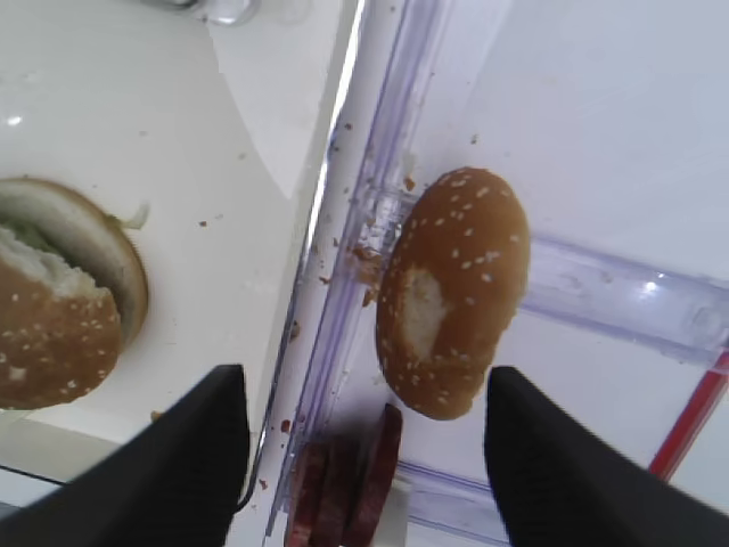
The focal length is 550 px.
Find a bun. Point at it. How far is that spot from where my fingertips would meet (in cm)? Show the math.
Where the fingertips would meet: at (366, 410), depth ≈ 11.9 cm
Bun: at (453, 284), depth ≈ 15.8 cm
Forward = object depth - fingertip depth = 15.8 - 11.9 = 3.9 cm
Right of the fingertips ≈ 2.5 cm
Down from the fingertips ≈ -2.5 cm
Straight-line distance = √(forward² + right² + down²) = √(3.9² + 2.5² + (-2.5)²) = 5.3 cm
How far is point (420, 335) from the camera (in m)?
0.169
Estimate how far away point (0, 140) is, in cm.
23.4
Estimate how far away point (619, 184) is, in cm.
21.4
